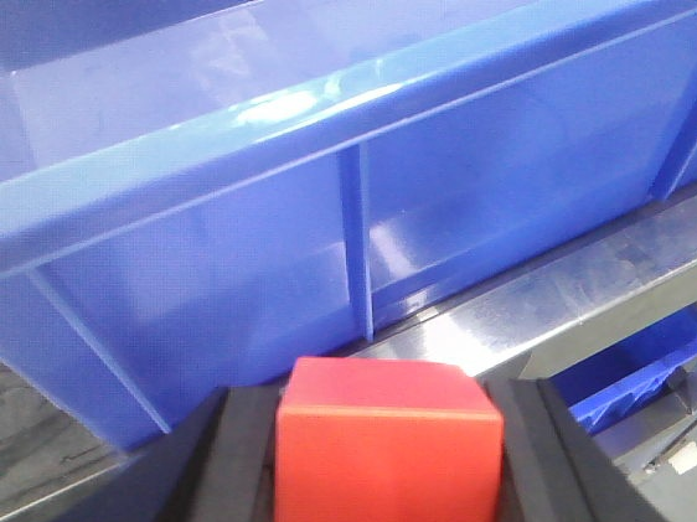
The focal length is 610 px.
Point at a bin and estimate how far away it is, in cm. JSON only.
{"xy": [376, 123], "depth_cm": 18.6}
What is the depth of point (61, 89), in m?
0.432
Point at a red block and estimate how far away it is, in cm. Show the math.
Position in the image: (390, 445)
Edge pixels: (275, 475), (497, 481)
Apparent size = √((497 - 275)² + (481 - 475)²) = 222 px
Actual size ≈ 3.5 cm
Distance from the camera = focal length · actual size / apparent size = 610 · 3.5 / 222 = 9.6 cm
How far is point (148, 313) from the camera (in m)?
0.218
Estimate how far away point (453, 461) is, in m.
0.096
